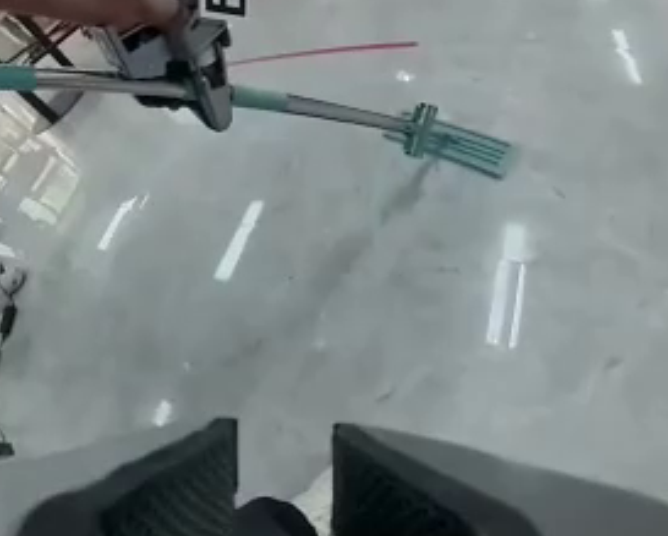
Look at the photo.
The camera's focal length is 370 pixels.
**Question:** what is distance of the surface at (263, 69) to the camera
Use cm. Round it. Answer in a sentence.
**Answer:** The estimated depth of the surface at (263, 69) from the camera is 128 cm.

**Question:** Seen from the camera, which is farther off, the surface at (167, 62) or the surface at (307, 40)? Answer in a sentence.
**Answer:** Of the surface at (167, 62) and the surface at (307, 40), the more distant from the viewpoint is the surface at (307, 40).

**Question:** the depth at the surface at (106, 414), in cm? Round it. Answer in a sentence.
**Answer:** The range from the camera to the surface at (106, 414) is 82 cm.

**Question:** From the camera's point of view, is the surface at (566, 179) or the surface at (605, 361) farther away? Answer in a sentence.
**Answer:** Looking at the surface at (605, 361) and the surface at (566, 179), the one further back is the surface at (566, 179).

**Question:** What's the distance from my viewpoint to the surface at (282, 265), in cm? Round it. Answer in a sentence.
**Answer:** In camera coordinates, the surface at (282, 265) has a depth of 88 cm.

